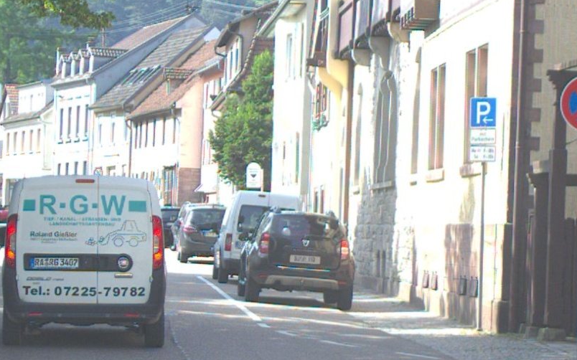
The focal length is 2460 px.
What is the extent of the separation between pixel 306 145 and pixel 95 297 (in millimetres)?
53020

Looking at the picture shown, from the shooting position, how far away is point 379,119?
5658cm

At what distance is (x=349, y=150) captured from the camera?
6277 cm

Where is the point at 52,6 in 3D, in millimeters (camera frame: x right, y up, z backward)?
(-3213, 2346, -33373)

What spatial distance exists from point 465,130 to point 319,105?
34.0m

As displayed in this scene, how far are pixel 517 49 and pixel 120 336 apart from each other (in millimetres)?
9916

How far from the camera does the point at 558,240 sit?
32713 mm

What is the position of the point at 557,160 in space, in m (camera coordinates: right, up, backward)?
(3.66, 0.25, -33.80)

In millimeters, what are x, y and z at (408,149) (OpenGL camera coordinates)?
(2484, 625, -51224)

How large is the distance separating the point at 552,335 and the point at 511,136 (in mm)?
3728

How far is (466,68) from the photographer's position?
4068cm

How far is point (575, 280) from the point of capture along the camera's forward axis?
104 feet

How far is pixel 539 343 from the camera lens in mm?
30096

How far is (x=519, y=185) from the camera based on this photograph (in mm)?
34483

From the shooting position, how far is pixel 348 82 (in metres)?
64.8

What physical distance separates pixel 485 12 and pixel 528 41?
3.70m

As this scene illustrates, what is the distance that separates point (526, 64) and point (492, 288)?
3486 millimetres

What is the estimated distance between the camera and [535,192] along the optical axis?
33.7m
